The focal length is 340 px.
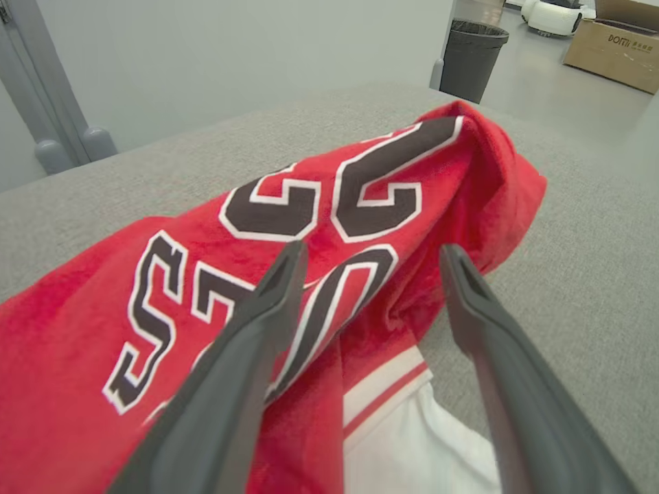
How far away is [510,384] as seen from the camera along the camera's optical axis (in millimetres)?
62

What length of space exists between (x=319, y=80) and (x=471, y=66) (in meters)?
0.598

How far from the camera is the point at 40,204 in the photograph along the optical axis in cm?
24.3

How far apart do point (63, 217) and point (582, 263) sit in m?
0.375

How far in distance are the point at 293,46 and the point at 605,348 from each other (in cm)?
77.2

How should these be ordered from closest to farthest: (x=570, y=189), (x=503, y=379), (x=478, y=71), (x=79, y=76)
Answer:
(x=503, y=379), (x=570, y=189), (x=79, y=76), (x=478, y=71)

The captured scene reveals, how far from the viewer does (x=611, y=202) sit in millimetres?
314

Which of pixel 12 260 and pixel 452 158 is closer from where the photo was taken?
pixel 452 158

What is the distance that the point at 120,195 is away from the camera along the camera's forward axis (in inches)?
9.91

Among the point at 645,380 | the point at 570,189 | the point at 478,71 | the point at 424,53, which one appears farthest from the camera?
the point at 478,71

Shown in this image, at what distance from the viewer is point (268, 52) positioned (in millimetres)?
704

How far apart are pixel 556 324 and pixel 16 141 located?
2.460ft

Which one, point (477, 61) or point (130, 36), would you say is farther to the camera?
point (477, 61)

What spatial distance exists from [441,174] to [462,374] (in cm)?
10.6

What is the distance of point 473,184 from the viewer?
14.1 centimetres

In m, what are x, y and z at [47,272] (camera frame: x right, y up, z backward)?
(-0.157, -0.014, -0.197)

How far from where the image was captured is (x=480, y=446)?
144mm

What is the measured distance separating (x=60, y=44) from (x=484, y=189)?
65.9cm

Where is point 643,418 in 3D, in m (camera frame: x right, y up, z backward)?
(0.180, -0.100, -0.171)

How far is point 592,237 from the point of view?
0.268 metres

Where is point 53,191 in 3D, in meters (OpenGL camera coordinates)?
(-0.201, 0.041, -0.257)

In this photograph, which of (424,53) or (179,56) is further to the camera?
(424,53)

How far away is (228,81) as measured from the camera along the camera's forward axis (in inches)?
27.30
